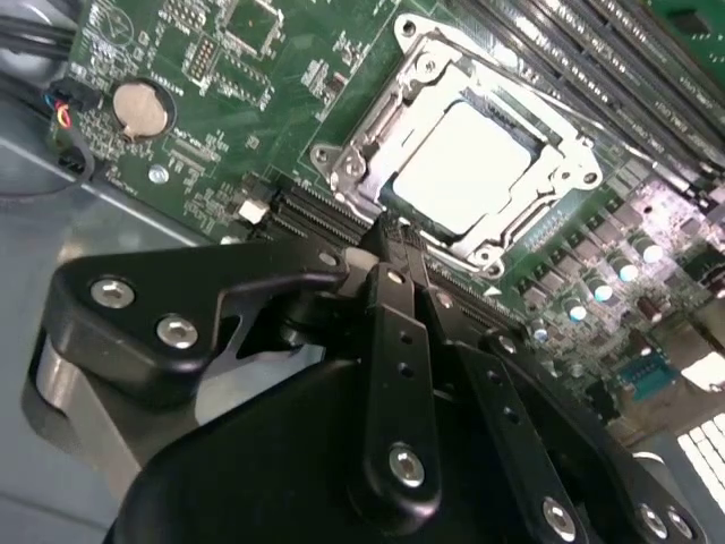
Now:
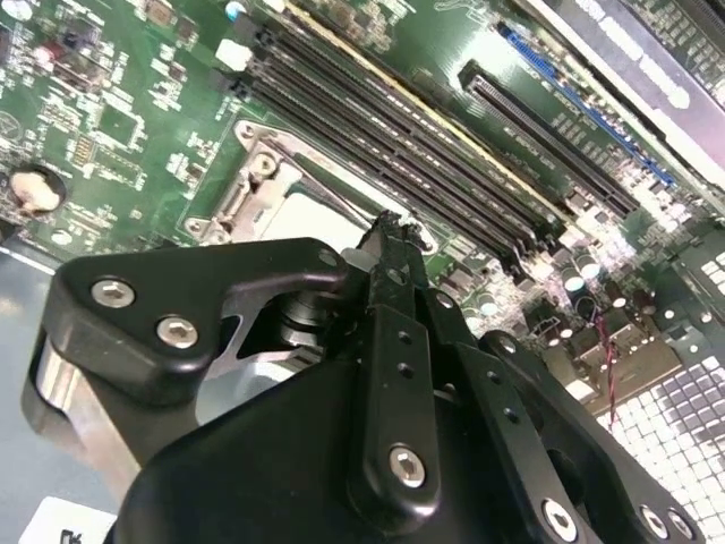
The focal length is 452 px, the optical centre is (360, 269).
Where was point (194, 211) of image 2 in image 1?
[323, 136]
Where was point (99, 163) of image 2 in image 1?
[219, 75]
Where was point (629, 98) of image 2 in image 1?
out of view
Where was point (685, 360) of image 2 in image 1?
out of view
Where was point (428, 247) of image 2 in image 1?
[590, 179]
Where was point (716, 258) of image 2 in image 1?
out of view
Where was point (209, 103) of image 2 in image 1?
out of view
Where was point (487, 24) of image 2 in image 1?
out of view
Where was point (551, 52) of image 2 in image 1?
out of view
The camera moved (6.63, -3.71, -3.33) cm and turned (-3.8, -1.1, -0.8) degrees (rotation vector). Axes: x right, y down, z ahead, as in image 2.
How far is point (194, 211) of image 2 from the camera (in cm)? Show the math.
Match in image 1: (323, 136)
Lens distortion: small
Corrected for the turn = (323, 136) rotated by (3.8, 1.1, 0.8) degrees = (333, 102)
Disparity in x = 333 - 194 = 139 px
Pixels from centre = 333 - 360 = -27 px
Depth = (focal length * move right - pixels from centre * move ahead) / disparity = (452 * 6.63 - (-27) * (-3.33)) / 139 = (2996.76 - 89.91) / 139 = 2906.85 / 139 = 20.9 cm
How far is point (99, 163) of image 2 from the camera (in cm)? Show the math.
Match in image 1: (219, 75)
Lens distortion: small
Corrected for the turn = (219, 75) rotated by (3.8, 1.1, 0.8) degrees = (227, 38)
Disparity in x = 227 - 99 = 128 px
Pixels from centre = 227 - 360 = -133 px
Depth = (focal length * move right - pixels from centre * move ahead) / disparity = (452 * 6.63 - (-133) * (-3.33)) / 128 = (2996.76 - 442.89) / 128 = 2553.87 / 128 = 20.0 cm
